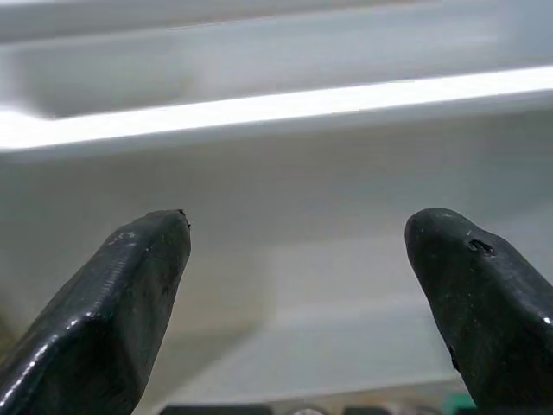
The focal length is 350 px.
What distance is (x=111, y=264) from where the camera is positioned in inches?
2.51

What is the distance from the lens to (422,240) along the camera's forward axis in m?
0.092

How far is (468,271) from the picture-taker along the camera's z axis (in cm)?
7.2

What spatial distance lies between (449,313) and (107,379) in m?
0.071

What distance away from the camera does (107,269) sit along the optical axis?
6.3cm

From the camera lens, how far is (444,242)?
0.270ft

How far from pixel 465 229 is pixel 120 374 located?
0.252ft

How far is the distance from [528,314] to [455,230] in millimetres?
25

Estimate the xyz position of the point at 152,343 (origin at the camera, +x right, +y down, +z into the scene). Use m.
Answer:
(-0.028, 0.029, 0.076)

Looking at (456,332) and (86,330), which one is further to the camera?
(456,332)

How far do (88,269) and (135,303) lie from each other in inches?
0.41

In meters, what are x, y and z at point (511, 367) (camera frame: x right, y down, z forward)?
(0.040, 0.027, 0.060)

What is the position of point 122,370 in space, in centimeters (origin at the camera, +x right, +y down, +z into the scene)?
(-2.9, 2.9, 6.3)

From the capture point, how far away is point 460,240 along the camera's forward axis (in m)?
0.077

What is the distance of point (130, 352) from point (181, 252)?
0.104 ft

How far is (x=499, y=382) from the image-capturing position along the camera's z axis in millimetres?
64

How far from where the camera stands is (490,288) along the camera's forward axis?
65 millimetres

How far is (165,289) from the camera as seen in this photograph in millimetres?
81
